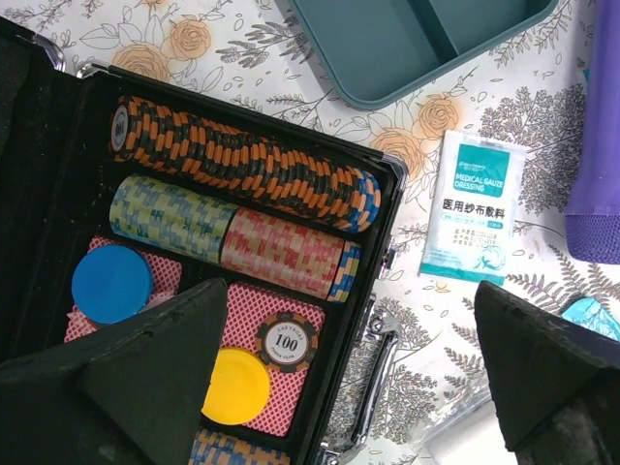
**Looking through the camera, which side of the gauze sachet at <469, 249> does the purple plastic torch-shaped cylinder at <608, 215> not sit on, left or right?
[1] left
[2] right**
1

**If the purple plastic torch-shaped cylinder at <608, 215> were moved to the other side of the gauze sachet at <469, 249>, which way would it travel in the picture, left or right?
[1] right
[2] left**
2

